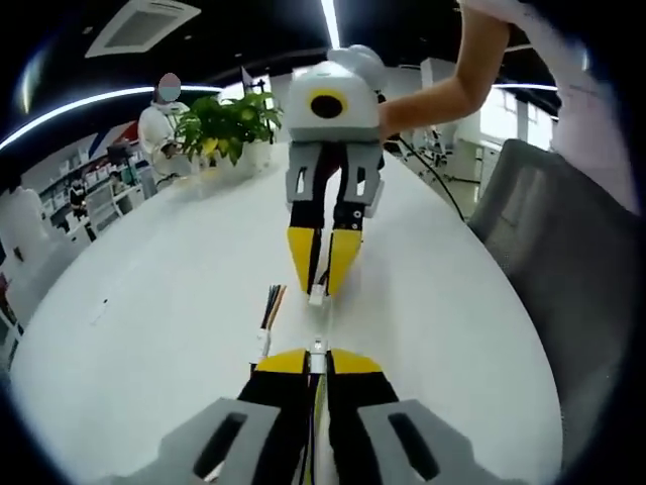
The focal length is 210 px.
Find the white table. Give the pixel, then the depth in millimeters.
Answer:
(162, 333), 172 millimeters

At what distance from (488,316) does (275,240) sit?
287mm

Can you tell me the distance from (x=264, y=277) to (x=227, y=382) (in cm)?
13.0

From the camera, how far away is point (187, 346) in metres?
0.162

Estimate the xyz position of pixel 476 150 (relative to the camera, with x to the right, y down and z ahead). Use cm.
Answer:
(257.3, -164.8, 253.9)

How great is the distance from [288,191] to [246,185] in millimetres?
488

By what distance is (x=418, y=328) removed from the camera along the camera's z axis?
0.163 meters

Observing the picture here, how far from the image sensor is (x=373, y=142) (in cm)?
17.0

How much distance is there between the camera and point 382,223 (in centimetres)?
31.8

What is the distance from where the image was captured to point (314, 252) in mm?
163

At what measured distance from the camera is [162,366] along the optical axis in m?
0.139

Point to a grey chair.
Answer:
(565, 263)

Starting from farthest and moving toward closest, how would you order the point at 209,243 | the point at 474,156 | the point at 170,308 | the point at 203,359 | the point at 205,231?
the point at 474,156
the point at 205,231
the point at 209,243
the point at 170,308
the point at 203,359

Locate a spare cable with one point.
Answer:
[268,315]

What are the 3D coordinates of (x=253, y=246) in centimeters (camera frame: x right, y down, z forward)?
(-9.9, -0.5, 30.1)

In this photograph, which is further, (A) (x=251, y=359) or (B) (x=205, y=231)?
(B) (x=205, y=231)

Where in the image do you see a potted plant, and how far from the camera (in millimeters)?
[227, 121], 503 millimeters

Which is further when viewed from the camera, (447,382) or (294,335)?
(294,335)

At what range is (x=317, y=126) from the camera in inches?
5.78

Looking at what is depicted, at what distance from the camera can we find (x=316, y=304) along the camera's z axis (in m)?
0.151

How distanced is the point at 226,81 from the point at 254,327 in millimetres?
6060
